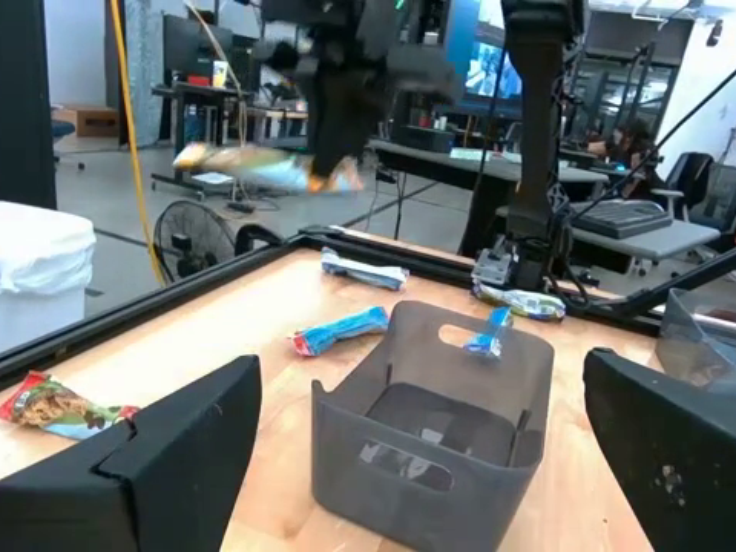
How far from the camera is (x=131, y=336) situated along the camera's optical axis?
474 mm

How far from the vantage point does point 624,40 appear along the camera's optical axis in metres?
4.117

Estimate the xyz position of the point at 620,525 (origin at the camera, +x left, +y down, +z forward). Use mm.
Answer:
(-178, 176, 342)

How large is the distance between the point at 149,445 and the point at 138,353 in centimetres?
42.3

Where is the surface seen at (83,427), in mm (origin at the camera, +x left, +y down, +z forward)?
(192, 102, 334)

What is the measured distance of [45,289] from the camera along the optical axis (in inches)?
54.52

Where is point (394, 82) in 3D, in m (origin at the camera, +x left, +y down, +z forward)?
(-0.019, -0.136, 0.348)

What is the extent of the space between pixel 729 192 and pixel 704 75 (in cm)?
102.3

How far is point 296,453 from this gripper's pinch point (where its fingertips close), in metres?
0.282

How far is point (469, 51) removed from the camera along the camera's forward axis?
123.2 centimetres

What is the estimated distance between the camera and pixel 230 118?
432.7cm

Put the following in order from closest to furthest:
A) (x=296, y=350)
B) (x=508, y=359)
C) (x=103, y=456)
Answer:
(x=103, y=456) → (x=508, y=359) → (x=296, y=350)

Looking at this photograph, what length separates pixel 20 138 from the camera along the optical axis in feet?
6.135

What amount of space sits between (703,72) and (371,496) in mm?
5189

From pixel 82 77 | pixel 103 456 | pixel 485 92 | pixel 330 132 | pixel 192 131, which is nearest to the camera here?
pixel 103 456

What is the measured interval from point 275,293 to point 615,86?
4.153 meters

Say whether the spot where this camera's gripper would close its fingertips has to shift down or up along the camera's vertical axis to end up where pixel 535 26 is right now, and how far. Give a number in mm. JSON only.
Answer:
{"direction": "up", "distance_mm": 295}

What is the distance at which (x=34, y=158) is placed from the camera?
1934 millimetres

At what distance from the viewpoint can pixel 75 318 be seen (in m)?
1.522

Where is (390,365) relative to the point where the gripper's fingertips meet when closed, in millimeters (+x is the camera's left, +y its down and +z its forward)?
(-9, 64, 356)

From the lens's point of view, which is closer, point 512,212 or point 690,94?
point 512,212

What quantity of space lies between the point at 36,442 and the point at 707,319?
0.781m

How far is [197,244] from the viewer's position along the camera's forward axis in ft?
6.721

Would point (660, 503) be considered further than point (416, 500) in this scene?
No

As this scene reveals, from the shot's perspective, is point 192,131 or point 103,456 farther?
point 192,131

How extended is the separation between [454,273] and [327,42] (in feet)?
1.597

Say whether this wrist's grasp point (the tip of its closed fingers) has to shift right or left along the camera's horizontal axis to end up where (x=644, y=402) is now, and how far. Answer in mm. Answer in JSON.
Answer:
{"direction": "right", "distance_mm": 36}
